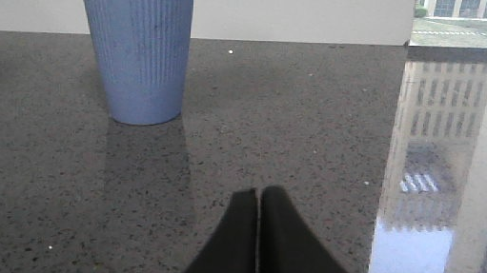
[request] Gripper aimed at the light blue ribbed cup, within 4 centimeters? Reply YES or NO.
[reply] NO.
[request] At what distance from the camera does the light blue ribbed cup appear?
[reply] 32 centimeters.
